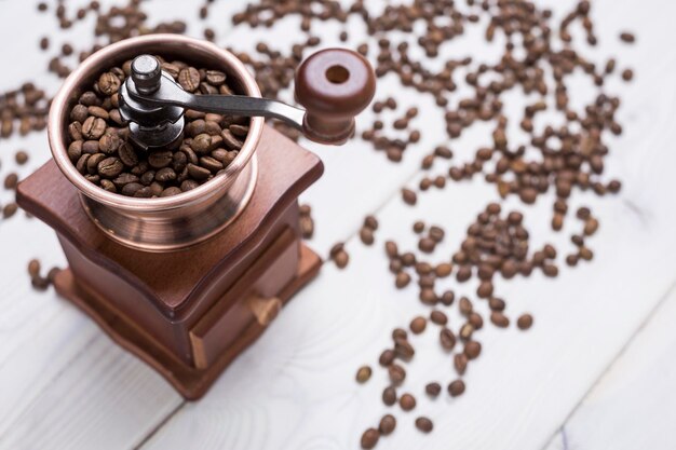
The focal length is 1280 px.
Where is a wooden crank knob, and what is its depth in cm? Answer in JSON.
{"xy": [334, 93], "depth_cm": 50.8}
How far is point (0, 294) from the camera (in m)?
0.69
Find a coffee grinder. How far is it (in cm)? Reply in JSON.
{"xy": [205, 229], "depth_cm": 58.8}
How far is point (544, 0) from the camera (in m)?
0.82
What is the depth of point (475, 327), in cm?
69.4
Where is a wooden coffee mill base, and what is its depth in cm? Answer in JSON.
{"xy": [188, 281], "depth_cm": 58.4}
